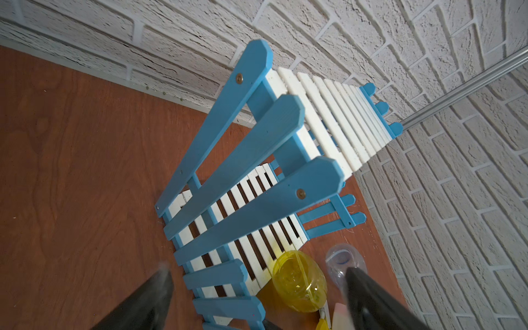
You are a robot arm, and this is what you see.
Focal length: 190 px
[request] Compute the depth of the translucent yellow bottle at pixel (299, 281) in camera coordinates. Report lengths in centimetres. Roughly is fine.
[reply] The depth is 33 centimetres.
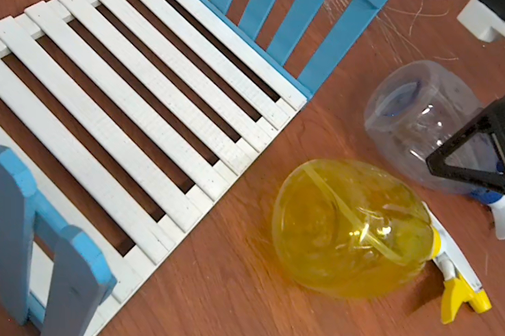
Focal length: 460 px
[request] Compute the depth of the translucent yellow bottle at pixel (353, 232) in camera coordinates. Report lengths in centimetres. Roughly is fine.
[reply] The depth is 29 centimetres.
